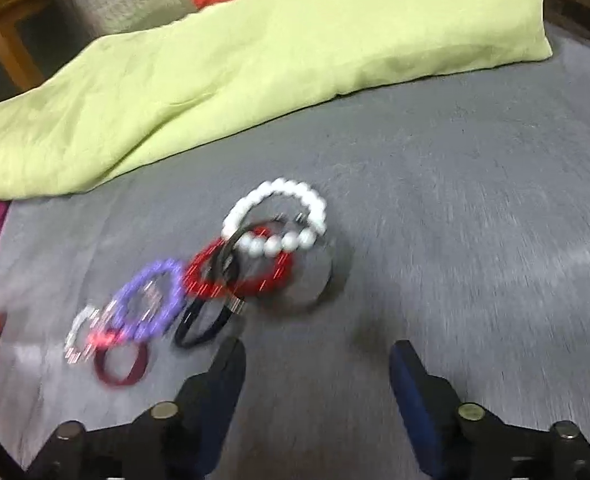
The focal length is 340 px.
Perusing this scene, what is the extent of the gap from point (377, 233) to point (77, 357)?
231 mm

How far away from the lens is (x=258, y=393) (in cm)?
15.1

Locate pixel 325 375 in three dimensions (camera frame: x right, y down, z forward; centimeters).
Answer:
(1.4, 6.1, 14.6)

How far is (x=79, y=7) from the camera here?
66.6cm

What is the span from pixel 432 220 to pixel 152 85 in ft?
1.043

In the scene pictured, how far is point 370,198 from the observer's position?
0.669ft

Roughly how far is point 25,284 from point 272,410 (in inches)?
13.96

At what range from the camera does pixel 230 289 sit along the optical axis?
0.603 ft

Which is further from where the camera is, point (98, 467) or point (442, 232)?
point (442, 232)

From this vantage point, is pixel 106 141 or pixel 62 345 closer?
pixel 62 345

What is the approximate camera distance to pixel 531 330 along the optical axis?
0.409 ft

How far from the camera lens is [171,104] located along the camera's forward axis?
314mm

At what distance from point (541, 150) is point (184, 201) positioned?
0.275m

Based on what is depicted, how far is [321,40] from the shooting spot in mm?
270

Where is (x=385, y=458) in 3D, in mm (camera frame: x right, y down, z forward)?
(36, 88, 115)

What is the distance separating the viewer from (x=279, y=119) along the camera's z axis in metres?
0.299

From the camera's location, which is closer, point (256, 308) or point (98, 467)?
point (98, 467)
